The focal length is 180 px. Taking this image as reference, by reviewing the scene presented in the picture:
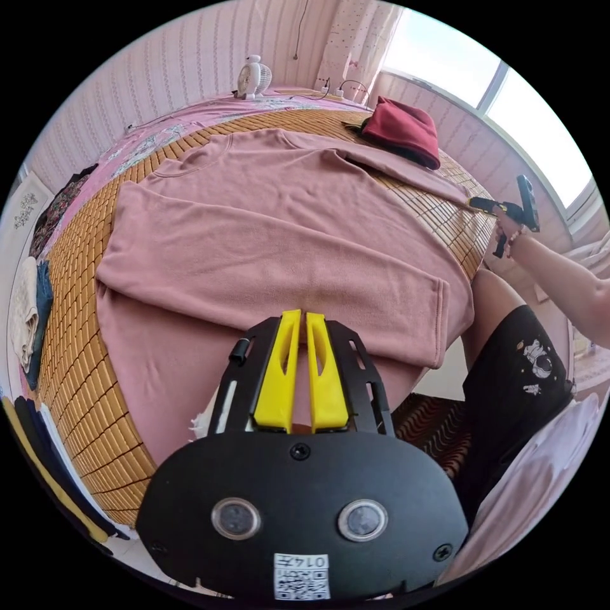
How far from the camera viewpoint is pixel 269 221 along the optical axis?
0.685 ft

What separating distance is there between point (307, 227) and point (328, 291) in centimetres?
9.2

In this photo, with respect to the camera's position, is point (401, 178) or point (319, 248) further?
point (401, 178)

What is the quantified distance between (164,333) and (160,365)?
1.37 inches

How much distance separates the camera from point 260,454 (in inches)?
1.71

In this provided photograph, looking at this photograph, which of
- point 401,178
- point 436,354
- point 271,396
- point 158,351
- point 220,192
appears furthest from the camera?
point 401,178

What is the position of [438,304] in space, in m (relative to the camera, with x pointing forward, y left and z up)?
(0.209, -0.182, 0.008)

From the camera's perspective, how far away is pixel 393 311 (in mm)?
190

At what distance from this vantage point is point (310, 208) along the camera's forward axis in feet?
0.739

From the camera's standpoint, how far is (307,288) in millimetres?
186

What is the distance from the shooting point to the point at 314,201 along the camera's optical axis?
0.232 meters

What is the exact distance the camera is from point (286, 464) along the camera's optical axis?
1.62 inches

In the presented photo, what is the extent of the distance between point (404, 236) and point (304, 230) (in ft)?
0.502

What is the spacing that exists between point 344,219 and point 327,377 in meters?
0.222

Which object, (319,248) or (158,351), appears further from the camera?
(319,248)

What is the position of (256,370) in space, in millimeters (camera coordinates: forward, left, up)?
(77, 23, -27)

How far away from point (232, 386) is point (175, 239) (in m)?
0.228

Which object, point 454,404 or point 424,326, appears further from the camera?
point 454,404

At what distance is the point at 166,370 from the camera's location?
0.143 metres

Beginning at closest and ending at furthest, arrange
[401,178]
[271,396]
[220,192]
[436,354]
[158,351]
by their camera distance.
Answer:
[271,396], [158,351], [436,354], [220,192], [401,178]

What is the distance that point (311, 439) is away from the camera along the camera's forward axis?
48 mm

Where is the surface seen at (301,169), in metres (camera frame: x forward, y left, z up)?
(0.258, 0.010, 0.248)

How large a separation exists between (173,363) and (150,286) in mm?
97
